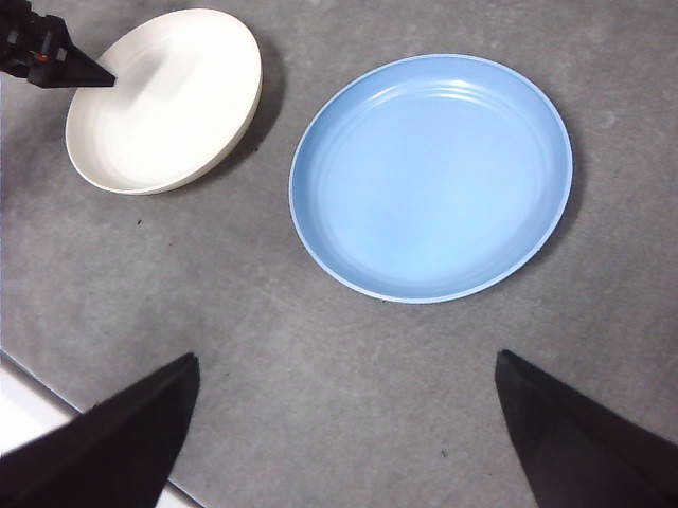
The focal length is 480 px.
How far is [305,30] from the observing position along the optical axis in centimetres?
45.5

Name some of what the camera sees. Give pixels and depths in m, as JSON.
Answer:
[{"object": "desk", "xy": [319, 361], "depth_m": 0.339}, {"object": "blue plate", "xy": [434, 175], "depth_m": 0.361}, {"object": "white plate", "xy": [171, 101], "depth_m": 0.459}]

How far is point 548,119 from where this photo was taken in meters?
0.33

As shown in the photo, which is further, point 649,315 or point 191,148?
point 191,148

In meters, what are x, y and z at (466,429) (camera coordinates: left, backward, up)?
(-0.074, -0.299, -0.110)

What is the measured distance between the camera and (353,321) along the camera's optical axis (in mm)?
343

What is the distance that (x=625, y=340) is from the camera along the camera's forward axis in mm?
294

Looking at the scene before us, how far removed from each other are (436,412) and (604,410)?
0.750 ft

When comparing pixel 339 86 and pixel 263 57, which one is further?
pixel 263 57

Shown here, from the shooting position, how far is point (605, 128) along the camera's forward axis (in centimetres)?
34.5

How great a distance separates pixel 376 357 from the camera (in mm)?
330

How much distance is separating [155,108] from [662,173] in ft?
1.41

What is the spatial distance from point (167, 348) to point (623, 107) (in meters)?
0.39

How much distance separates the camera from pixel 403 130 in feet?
1.25

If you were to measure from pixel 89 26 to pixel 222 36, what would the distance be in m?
0.21

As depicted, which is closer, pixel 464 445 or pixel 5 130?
pixel 464 445

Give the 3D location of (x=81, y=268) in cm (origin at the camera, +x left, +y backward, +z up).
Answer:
(23.5, -42.4, -1.4)

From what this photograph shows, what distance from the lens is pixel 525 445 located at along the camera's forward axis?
10.6 centimetres
